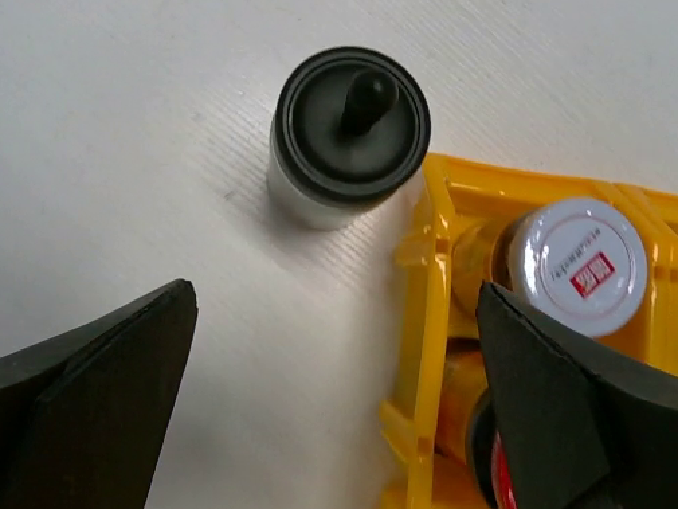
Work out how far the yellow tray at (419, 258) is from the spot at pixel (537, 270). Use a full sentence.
As the crow flies, the yellow tray at (419, 258) to the spot at pixel (537, 270) is 54 mm.
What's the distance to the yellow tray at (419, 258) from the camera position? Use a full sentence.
The depth of the yellow tray at (419, 258) is 247 mm.
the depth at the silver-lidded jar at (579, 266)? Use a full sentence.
Seen from the camera, the silver-lidded jar at (579, 266) lies at a depth of 224 mm.
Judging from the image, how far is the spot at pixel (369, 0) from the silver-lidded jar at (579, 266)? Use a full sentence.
As the crow flies, the spot at pixel (369, 0) to the silver-lidded jar at (579, 266) is 205 mm.
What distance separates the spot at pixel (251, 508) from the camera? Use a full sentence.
Along the camera's viewing axis, the spot at pixel (251, 508) is 292 mm out.
